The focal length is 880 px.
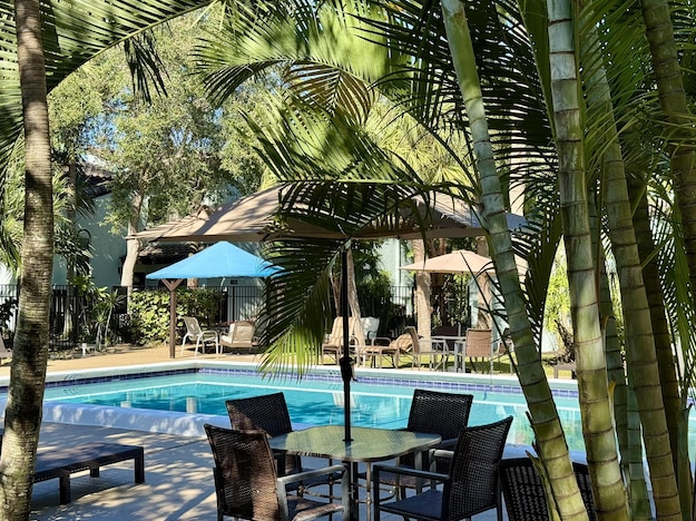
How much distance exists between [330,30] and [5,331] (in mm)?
16580

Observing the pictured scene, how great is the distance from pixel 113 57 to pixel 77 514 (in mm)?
16994

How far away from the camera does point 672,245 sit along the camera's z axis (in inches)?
123

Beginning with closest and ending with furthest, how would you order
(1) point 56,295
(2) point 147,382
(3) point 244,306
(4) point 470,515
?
(4) point 470,515, (2) point 147,382, (1) point 56,295, (3) point 244,306

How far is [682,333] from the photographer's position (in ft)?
8.33

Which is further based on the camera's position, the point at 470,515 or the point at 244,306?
the point at 244,306

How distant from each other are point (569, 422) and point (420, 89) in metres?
8.82

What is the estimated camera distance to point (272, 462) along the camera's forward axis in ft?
15.2

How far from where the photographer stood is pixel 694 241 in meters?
2.18

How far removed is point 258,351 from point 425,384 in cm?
891

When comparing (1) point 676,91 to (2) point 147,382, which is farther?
(2) point 147,382

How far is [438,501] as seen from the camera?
16.1 feet

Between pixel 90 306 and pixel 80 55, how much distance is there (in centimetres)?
1722

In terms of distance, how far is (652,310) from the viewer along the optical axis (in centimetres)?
257

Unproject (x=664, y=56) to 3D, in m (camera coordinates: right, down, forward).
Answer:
(0.79, -0.51, 2.20)

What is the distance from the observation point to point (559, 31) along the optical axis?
1.95m

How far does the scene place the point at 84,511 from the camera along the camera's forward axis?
20.3 ft

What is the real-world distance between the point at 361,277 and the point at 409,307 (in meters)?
1.56

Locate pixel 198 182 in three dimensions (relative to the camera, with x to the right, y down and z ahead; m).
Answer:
(-3.95, -2.08, 23.33)

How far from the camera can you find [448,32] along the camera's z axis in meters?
2.25

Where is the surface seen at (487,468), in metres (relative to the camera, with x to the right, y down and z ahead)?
(0.76, 1.13, 4.79)

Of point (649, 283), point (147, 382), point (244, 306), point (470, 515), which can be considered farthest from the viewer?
point (244, 306)

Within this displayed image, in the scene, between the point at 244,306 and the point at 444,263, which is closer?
the point at 444,263
